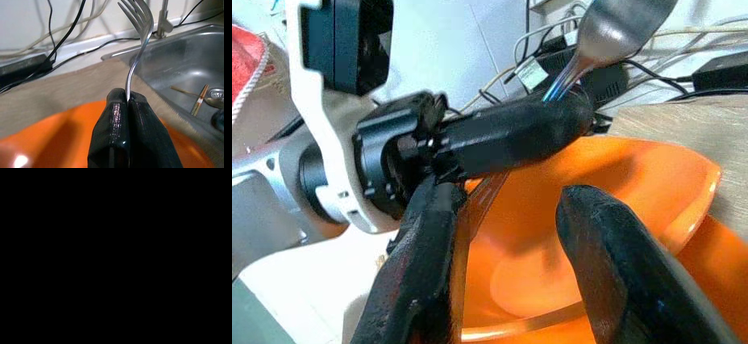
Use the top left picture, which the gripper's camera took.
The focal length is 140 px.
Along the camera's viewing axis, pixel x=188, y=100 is 52.0 centimetres out.
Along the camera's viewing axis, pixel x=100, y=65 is 37.2 centimetres out.
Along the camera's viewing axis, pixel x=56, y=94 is 29.7 centimetres out.
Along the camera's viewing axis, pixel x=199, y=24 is 62.0 centimetres out.
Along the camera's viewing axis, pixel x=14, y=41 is 35.8 centimetres out.
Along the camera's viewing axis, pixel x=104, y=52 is 45.3 centimetres out.
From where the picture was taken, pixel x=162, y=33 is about 51.0 centimetres away.
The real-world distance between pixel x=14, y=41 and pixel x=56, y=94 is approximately 19.6 centimetres.
